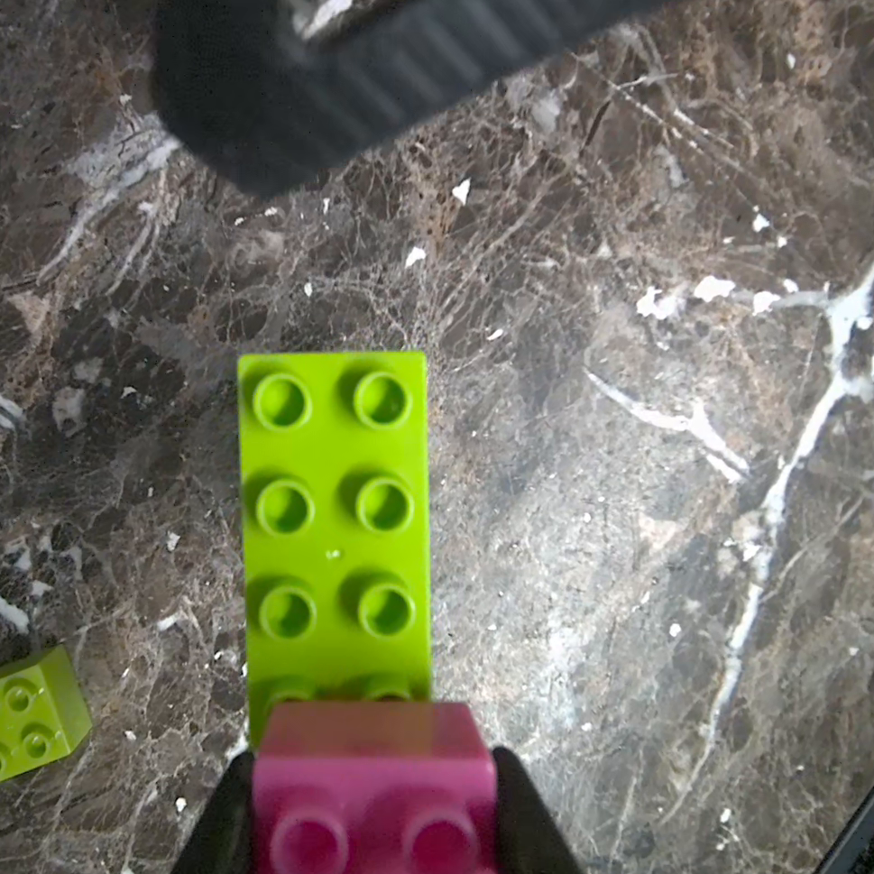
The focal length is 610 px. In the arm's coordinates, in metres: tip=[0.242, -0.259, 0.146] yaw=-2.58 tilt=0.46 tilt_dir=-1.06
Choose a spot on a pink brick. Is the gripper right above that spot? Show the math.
Pink brick: pixel (372, 774)
Spot straight below the gripper: (360, 777)
Gap right in the picture ~ 0.001 m
Gap up in the picture ~ 0.013 m
Picture right, in the arm's axes = (cos(yaw), sin(yaw)) = (cos(-2.58), sin(-2.58)) = (-0.846, -0.533)
Picture up, in the arm's axes = (-sin(yaw), cos(yaw)) = (0.533, -0.846)
Move = gap right * picture right + gap up * picture up = 0.001 * (-0.846, -0.533) + 0.013 * (0.533, -0.846) = (0.006, -0.012) m
Goal = tip + move = (0.242, -0.259) + (0.006, -0.012) = (0.248, -0.271) m
Length of the move = sqrt(0.006**2 + (-0.012)**2) = 0.013 m
Lined up (within 0.02 m)? 0.013 < 0.02, so yes
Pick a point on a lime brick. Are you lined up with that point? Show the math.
Lime brick: pixel (23, 713)
Spot straight below the gripper: (360, 777)
Gap right in the picture ~ -0.111 m
Gap up in the picture ~ -0.039 m, ignoring height (the point only appears above the landing spot because of the viewpoint)
Picture right, in the arm's axes = (cos(yaw), sin(yaw)) = (cos(-2.58), sin(-2.58)) = (-0.846, -0.533)
Picture up, in the arm's axes = (-sin(yaw), cos(yaw)) = (0.533, -0.846)
Move = gap right * picture right + gap up * picture up = -0.111 * (-0.846, -0.533) + (-0.039) * (0.533, -0.846) = (0.073, 0.092) m
Goal = tip + move = (0.242, -0.259) + (0.073, 0.092) = (0.315, -0.167) m
Length of the move = sqrt(0.073**2 + 0.092**2) = 0.117 m
Lined up (within 0.02 m)? 0.117 >= 0.02, so no
